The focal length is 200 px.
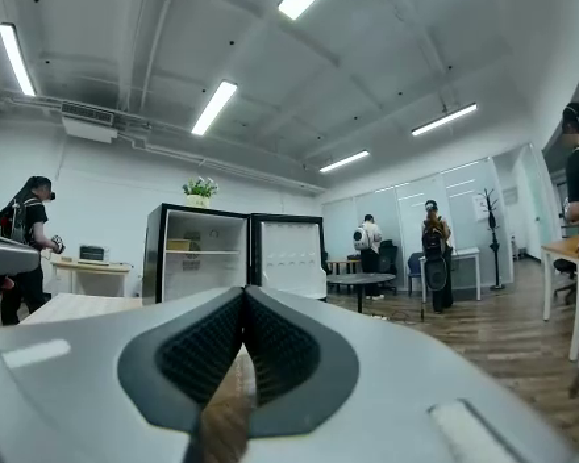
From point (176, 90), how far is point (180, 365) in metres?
3.77

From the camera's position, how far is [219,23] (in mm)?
1478

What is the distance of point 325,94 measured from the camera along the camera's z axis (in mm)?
3105

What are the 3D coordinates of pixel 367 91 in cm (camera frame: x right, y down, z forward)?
(156.2, -247.1, 308.3)

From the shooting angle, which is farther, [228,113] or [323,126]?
[323,126]

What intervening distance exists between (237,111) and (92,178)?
313.0 cm

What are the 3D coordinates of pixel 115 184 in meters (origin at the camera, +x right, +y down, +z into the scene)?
(-3.210, -0.759, 2.735)

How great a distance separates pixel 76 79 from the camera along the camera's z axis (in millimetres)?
1357

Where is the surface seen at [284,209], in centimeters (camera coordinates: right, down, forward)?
(-11.2, -56.4, 522.6)

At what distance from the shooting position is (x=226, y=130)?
3868mm

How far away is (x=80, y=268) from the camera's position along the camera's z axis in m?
1.51

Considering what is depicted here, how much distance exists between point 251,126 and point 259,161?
907mm

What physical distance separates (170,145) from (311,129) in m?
3.12

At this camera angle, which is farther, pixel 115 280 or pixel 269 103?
pixel 269 103

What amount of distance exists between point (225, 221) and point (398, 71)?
3.79 metres

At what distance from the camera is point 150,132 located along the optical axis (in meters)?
2.79

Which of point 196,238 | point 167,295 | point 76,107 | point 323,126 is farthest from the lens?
point 323,126

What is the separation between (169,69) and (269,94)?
174.7 centimetres

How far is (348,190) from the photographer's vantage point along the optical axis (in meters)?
5.32

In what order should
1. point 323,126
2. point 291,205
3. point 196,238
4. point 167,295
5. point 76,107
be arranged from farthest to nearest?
point 291,205, point 323,126, point 76,107, point 196,238, point 167,295

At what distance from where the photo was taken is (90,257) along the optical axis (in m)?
1.78

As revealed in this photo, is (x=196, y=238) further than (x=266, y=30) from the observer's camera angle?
No

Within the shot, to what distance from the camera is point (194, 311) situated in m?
0.08
